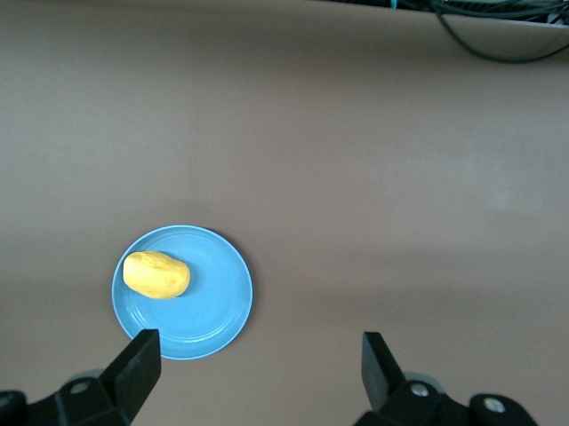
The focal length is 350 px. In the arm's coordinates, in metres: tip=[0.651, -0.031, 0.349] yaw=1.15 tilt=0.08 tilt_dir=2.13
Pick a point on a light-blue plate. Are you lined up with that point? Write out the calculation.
Light-blue plate: pixel (198, 321)
Spot straight below the gripper: (266, 243)
Offset right in the picture ≈ -0.102 m
Offset up in the picture ≈ -0.115 m
Picture right, in the arm's axes = (cos(yaw), sin(yaw)) = (cos(1.15), sin(1.15)) = (0.408, 0.913)
Picture up, in the arm's axes = (-sin(yaw), cos(yaw)) = (-0.913, 0.408)
Move = offset right × picture right + offset up × picture up = -0.102 × (0.408, 0.913) + (-0.115) × (-0.913, 0.408) = (0.063, -0.140) m
Goal = tip + move = (0.651, -0.031) + (0.063, -0.140) = (0.714, -0.171) m
Length of the move = √(0.063² + (-0.140)²) = 0.154 m
Lined up (within 0.02 m)? 0.154 ≥ 0.02, so no
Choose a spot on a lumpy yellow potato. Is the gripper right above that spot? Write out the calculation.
Lumpy yellow potato: pixel (153, 274)
Spot straight below the gripper: (266, 243)
Offset right in the picture ≈ -0.151 m
Offset up in the picture ≈ -0.032 m
Picture right, in the arm's axes = (cos(yaw), sin(yaw)) = (cos(1.15), sin(1.15)) = (0.408, 0.913)
Picture up, in the arm's axes = (-sin(yaw), cos(yaw)) = (-0.913, 0.408)
Move = offset right × picture right + offset up × picture up = -0.151 × (0.408, 0.913) + (-0.032) × (-0.913, 0.408) = (-0.032, -0.151) m
Goal = tip + move = (0.651, -0.031) + (-0.032, -0.151) = (0.619, -0.182) m
Length of the move = √((-0.032)² + (-0.151)²) = 0.154 m
Lined up (within 0.02 m)? 0.154 ≥ 0.02, so no
